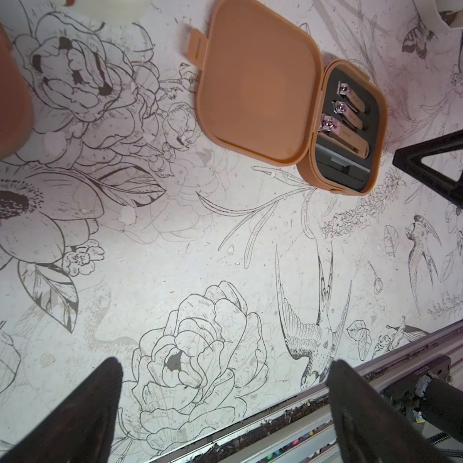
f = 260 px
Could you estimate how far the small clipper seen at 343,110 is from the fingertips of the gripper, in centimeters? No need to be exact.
About 25 centimeters.
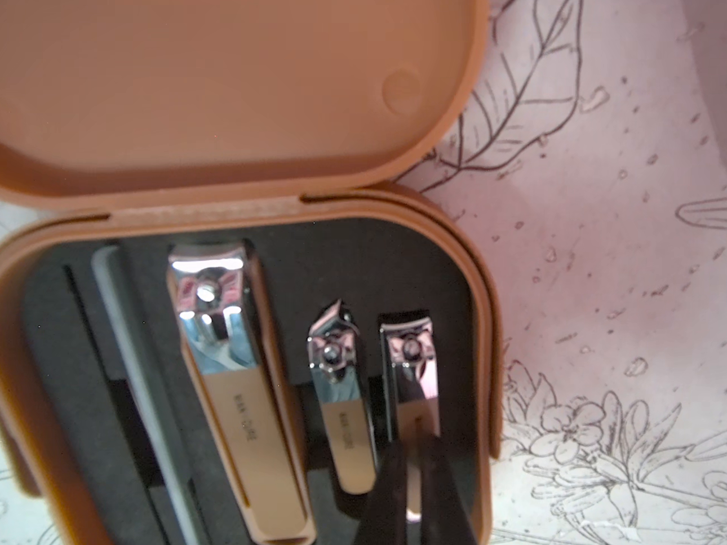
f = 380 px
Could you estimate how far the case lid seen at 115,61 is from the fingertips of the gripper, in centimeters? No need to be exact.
About 10 centimeters.
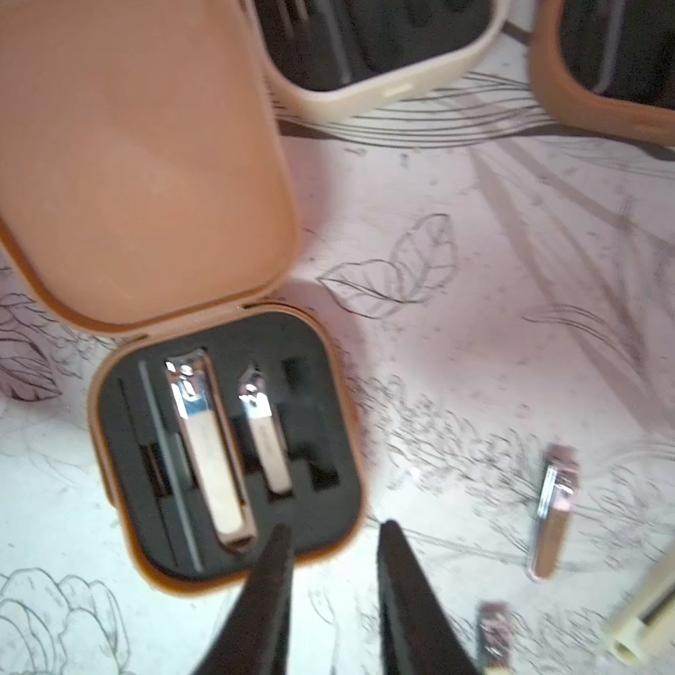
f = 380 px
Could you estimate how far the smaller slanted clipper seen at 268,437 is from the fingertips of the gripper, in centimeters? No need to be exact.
About 8 centimeters.
